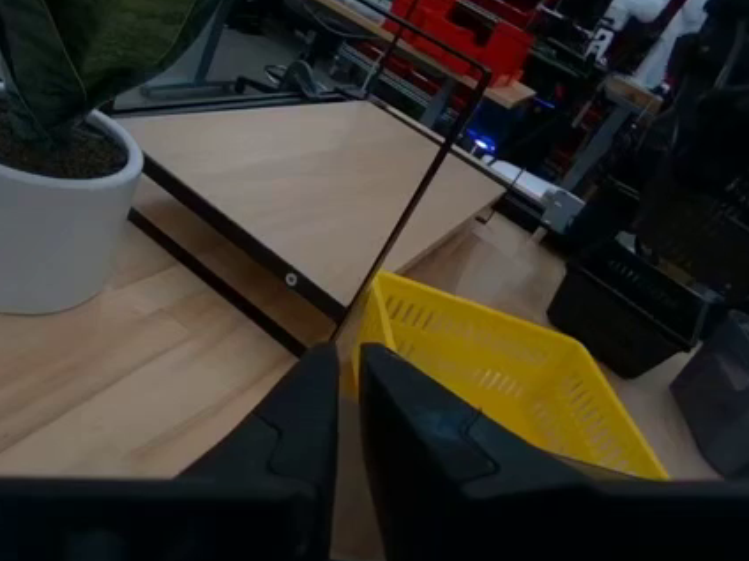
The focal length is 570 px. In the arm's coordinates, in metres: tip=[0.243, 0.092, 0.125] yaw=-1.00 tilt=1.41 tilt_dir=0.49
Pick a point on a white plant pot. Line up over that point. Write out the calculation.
White plant pot: at (18, 209)
Spot straight below the gripper: below the picture
Gap right in the picture ~ -0.108 m
Gap up in the picture ~ 0.134 m
Picture right, in the arm's axes = (cos(yaw), sin(yaw)) = (cos(-1.00), sin(-1.00)) = (0.540, -0.841)
Picture up, in the arm's axes = (-sin(yaw), cos(yaw)) = (0.841, 0.540)
Move = gap right * picture right + gap up * picture up = -0.108 * (0.540, -0.841) + 0.134 * (0.841, 0.540) = (0.054, 0.163) m
New position = tip + move = (0.243, 0.092) + (0.054, 0.163) = (0.297, 0.255) m
Distance to move = sqrt(0.054**2 + 0.163**2) = 0.172 m
Lined up before moving (within 0.02 m)? 0.172 >= 0.02, so no
